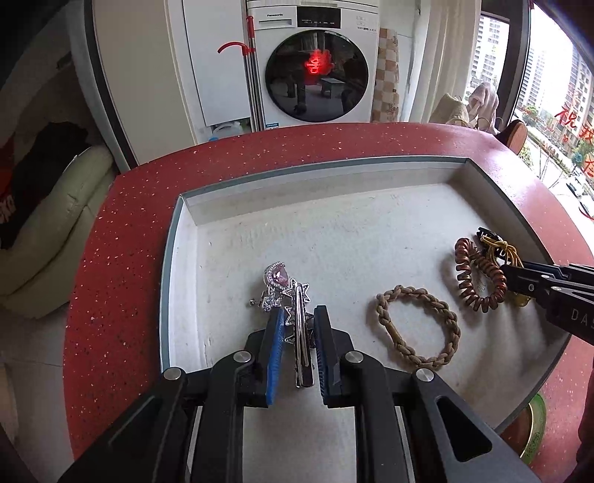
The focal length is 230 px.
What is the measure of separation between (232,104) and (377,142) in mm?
919

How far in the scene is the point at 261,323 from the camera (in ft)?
0.428

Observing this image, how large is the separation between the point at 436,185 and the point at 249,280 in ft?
0.674

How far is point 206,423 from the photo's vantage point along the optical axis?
45 mm

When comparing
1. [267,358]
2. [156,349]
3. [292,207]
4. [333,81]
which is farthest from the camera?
[333,81]

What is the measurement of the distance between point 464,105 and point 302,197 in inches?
32.38

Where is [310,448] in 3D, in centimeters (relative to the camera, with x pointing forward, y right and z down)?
(8.7, 0.6, 10.1)

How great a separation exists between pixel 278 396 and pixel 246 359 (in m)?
0.050

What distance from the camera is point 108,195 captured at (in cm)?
23.0

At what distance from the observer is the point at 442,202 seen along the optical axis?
188 millimetres

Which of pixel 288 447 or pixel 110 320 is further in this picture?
pixel 110 320

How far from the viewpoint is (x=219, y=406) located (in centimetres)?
5.2

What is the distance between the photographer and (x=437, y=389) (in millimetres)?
55

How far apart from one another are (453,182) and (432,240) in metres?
0.108

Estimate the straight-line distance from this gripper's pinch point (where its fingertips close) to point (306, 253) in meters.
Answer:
0.045

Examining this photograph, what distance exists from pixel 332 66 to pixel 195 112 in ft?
2.112

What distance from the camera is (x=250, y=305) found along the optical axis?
0.137 meters

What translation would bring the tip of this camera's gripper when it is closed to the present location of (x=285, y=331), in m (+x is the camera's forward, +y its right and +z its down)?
(-0.010, -0.007, 0.008)

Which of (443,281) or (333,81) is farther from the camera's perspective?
(333,81)

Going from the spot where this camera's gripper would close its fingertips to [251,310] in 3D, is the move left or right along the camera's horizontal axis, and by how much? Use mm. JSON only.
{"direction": "left", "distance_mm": 29}

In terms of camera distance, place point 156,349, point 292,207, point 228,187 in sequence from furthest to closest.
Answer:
point 292,207 > point 228,187 > point 156,349

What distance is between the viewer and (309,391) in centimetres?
10.6

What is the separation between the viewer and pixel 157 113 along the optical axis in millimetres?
556

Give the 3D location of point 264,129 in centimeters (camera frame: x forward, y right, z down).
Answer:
(94.4, -16.1, -58.0)

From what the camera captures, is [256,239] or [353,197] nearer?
[256,239]

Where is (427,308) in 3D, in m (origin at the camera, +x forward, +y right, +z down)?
(0.128, 0.082, 0.035)

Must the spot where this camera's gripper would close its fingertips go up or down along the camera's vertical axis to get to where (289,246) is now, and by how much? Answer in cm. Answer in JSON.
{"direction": "up", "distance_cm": 4.0}
